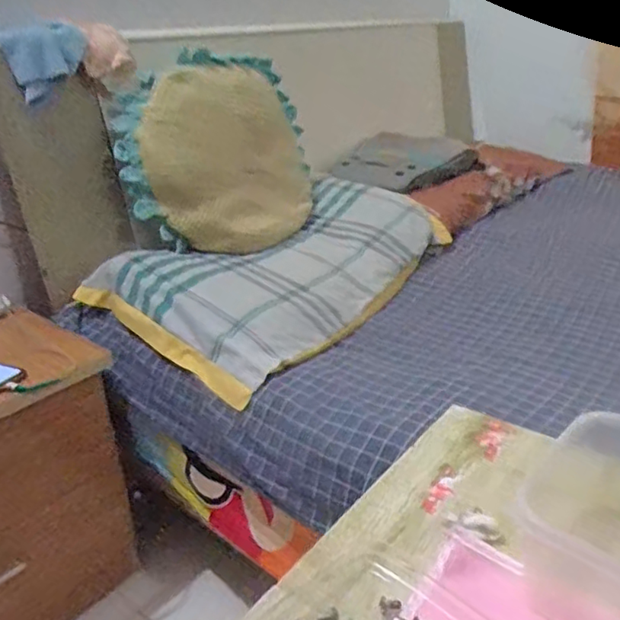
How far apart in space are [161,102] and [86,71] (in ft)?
0.99

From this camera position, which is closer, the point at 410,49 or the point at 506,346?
the point at 506,346

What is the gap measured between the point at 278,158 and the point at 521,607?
1052mm

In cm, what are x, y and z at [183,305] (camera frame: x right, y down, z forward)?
(-20.0, -0.7, 93.7)

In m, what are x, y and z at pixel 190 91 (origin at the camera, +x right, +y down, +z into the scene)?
(-0.271, -0.496, 1.350)

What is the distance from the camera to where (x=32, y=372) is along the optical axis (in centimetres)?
84.9

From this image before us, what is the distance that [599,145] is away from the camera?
2.01 metres

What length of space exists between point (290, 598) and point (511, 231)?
1.12m

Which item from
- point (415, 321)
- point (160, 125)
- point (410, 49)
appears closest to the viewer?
point (415, 321)

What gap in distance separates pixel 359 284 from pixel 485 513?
63.5 centimetres

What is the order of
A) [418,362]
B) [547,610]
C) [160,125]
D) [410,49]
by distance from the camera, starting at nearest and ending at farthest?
[547,610]
[418,362]
[160,125]
[410,49]

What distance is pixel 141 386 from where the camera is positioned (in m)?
0.89

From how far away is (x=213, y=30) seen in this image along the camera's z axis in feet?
5.83

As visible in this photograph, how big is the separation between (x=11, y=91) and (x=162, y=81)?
0.50 metres

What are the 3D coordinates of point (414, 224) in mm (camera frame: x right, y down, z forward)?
(223, -183, 1266)

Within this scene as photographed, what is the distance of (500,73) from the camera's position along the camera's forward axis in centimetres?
229.2

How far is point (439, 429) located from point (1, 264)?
1.44 metres

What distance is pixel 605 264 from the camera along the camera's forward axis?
4.013 ft

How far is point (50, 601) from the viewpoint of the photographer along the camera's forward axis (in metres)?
0.88

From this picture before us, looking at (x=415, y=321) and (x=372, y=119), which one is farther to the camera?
(x=372, y=119)

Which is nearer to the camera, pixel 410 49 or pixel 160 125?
pixel 160 125

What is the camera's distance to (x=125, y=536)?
0.94 metres

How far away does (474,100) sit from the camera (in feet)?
7.78
